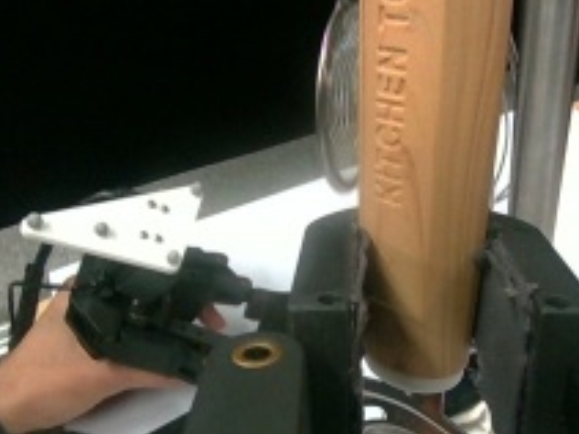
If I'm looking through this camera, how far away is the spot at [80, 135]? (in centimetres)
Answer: The depth is 121.5 centimeters.
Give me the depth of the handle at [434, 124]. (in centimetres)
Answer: It's 8.4 centimeters away.
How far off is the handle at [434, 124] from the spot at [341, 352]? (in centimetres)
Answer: I get 3.5 centimeters.
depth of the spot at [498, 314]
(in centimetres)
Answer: Approximately 8.6 centimeters.
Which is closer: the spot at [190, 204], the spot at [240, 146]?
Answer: The spot at [190, 204].
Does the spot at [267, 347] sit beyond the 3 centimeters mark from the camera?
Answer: yes
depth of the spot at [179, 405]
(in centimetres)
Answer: The spot at [179, 405] sits about 39.2 centimeters away.
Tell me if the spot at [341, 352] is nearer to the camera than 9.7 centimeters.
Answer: yes
